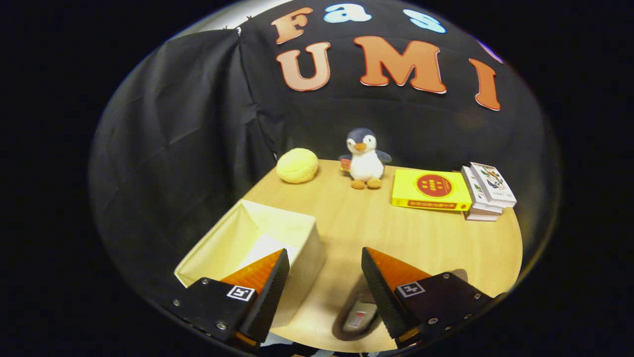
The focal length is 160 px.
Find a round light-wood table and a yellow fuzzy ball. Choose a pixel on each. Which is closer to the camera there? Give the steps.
Round light-wood table: pixel (421, 238), depth ~ 34.8 cm
Yellow fuzzy ball: pixel (297, 165), depth ~ 57.3 cm
Depths: 34.8 < 57.3
Closer to the camera: round light-wood table
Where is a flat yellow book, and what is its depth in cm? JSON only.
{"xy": [430, 190], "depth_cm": 42.0}
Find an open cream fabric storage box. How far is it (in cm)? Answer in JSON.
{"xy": [292, 233], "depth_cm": 32.6}
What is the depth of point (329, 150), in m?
0.872
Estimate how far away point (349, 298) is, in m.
0.255
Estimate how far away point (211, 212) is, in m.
0.789
